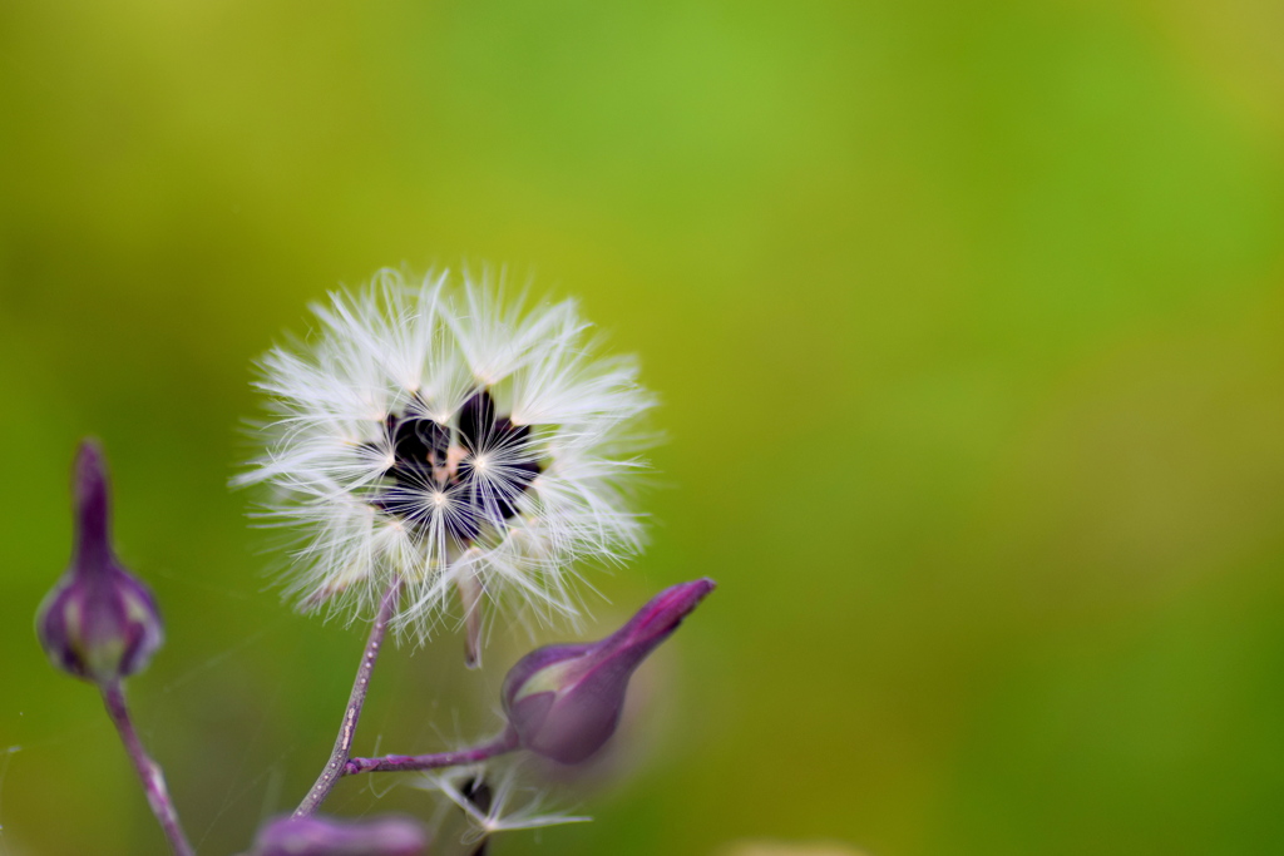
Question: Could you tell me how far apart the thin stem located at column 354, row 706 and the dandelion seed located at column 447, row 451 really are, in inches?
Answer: 0.6 in

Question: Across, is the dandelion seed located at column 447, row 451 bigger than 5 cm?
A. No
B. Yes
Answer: A.

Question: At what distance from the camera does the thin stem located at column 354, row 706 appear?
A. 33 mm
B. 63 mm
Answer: B.

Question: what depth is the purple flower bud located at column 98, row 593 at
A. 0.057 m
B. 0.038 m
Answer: A.

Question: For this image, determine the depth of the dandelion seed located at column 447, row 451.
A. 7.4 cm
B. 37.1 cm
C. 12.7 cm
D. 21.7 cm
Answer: A.

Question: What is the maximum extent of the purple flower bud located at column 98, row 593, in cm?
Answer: 1.0 cm

